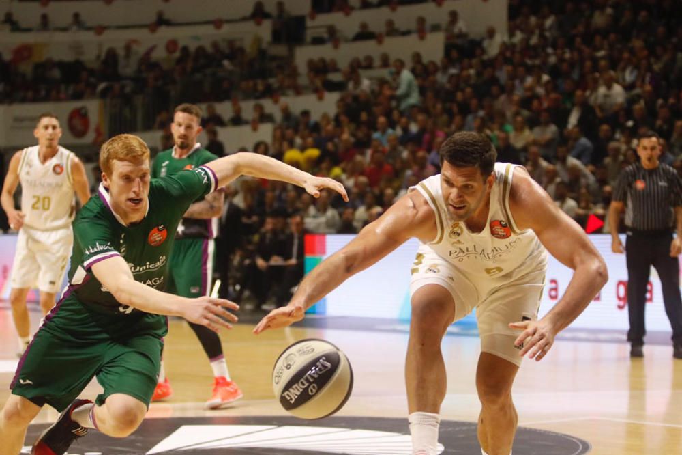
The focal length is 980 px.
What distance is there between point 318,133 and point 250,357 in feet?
29.9

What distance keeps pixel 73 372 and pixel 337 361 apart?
1.30m

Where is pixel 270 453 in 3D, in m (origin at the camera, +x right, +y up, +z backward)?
(-0.40, -1.27, -5.49)

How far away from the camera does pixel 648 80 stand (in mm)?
15023

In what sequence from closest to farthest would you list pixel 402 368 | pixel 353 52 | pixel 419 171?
pixel 402 368
pixel 419 171
pixel 353 52

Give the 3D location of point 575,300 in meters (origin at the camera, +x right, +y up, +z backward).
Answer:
(0.96, -0.30, -4.01)

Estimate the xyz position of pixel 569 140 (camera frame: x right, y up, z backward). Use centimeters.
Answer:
(337, 128, -1438)

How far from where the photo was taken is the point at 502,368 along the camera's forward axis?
4.67m

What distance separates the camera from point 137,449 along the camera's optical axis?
18.2 feet

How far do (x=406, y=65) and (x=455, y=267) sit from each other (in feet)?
50.9

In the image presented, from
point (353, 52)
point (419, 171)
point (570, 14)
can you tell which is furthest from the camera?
point (353, 52)

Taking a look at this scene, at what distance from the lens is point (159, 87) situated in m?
21.7

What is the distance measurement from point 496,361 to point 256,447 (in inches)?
67.1

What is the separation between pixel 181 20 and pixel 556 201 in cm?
1430

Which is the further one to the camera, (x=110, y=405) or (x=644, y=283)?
(x=644, y=283)

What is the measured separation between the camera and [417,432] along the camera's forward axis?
14.4ft

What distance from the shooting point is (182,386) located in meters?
8.09

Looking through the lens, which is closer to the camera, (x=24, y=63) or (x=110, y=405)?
(x=110, y=405)

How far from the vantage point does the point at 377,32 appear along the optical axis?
2112 cm

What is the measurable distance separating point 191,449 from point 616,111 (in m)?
10.8

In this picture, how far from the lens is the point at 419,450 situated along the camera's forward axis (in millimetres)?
4344

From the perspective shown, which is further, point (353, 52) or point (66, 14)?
point (66, 14)

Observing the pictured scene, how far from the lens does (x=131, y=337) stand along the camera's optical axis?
4871mm
